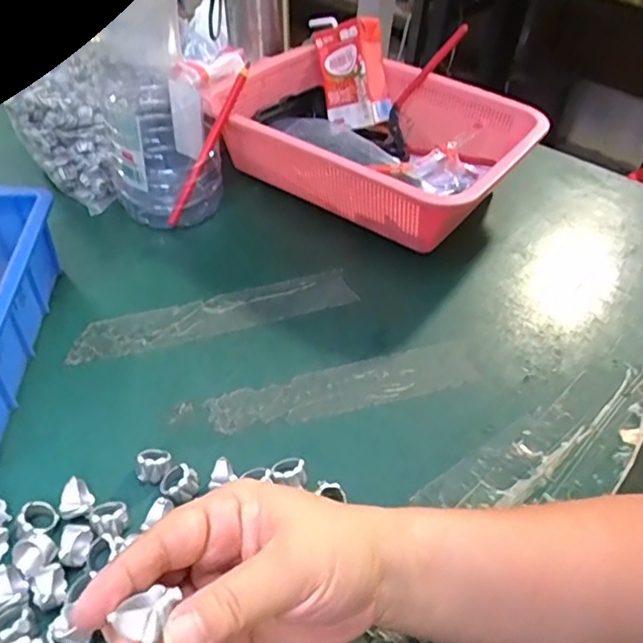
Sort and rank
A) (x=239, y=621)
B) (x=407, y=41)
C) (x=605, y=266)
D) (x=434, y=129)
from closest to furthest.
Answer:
(x=239, y=621), (x=605, y=266), (x=434, y=129), (x=407, y=41)

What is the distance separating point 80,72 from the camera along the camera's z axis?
0.578 metres

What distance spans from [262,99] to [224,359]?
322 millimetres

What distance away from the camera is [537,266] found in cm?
53.6

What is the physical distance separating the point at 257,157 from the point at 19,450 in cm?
33.5

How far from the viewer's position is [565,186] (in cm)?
64.0

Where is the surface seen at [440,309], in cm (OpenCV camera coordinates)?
(10.0, -1.0, 49.2)

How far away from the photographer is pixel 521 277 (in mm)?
533

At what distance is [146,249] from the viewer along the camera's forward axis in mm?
538

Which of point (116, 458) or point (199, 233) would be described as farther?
point (199, 233)

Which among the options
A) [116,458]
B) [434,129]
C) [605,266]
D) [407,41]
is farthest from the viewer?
[407,41]

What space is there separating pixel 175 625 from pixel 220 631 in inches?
0.65

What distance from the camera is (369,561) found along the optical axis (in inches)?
9.75

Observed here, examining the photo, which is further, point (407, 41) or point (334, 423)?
point (407, 41)

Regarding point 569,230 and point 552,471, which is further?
point 569,230

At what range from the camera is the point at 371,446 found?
399 mm

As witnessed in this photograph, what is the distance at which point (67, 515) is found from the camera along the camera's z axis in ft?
1.130

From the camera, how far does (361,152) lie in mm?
599

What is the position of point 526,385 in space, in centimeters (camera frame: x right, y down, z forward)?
(15.4, 4.8, 44.1)

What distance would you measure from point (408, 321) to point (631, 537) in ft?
0.760

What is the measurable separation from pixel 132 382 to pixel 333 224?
9.67 inches

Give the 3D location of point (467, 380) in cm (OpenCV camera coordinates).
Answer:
(10.8, 4.4, 43.5)

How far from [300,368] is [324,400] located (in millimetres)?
34
